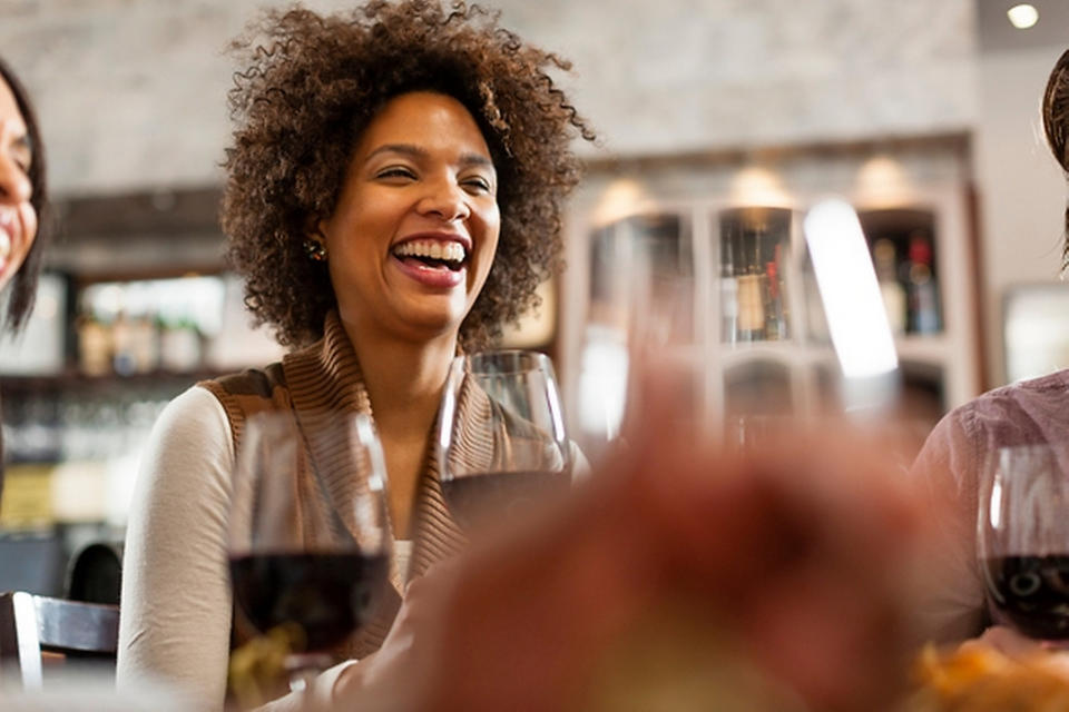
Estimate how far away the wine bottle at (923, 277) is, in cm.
363.1
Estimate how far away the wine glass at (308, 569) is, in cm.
57.6
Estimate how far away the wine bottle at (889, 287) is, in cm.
366.4
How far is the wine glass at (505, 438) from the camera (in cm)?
77.4
